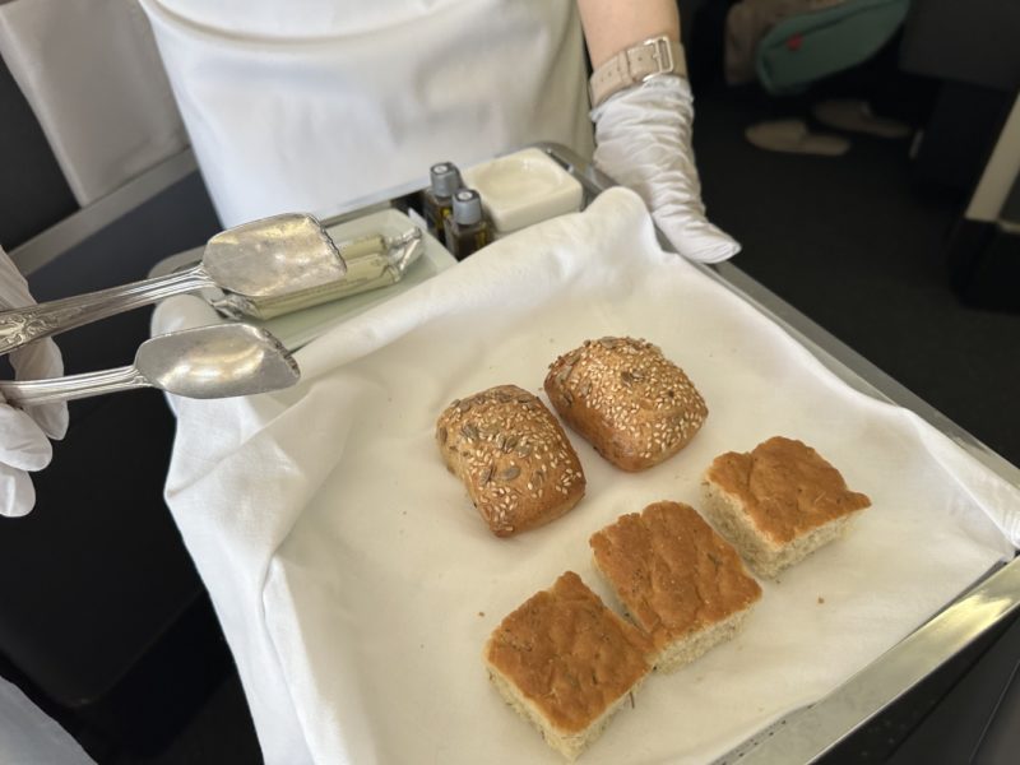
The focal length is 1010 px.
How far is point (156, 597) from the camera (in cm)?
70.2
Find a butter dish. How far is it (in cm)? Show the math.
Position in the image: (523, 189)
Edge pixels: (464, 184), (582, 193)
Span in pixels = √((582 - 464)² + (193 - 184)²) = 118 px
True span ≈ 6.8 cm
Depth = focal length · true span / span in pixels = 1010 · 6.8 / 118 = 58.2 cm
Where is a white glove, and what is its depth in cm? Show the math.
Position in the image: (659, 162)
Edge pixels: (626, 89), (706, 262)
Span in pixels = √((706 - 626)² + (262 - 89)²) = 191 px
True span ≈ 11.9 cm
Depth = focal length · true span / span in pixels = 1010 · 11.9 / 191 = 62.9 cm
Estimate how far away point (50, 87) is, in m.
0.609
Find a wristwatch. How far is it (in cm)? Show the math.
Position in the image: (636, 66)
Edge pixels: (588, 88), (682, 47)
Span in pixels = √((682 - 588)² + (88 - 47)²) = 103 px
True span ≈ 6.6 cm
Depth = focal length · true span / span in pixels = 1010 · 6.6 / 103 = 64.7 cm
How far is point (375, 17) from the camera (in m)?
0.622
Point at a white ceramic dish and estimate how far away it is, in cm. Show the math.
Position in the image: (351, 305)
Edge pixels: (149, 274), (453, 256)
Span in pixels = √((453 - 149)² + (274 - 256)²) = 305 px
True span ≈ 16.4 cm
Depth = focal length · true span / span in pixels = 1010 · 16.4 / 305 = 54.3 cm
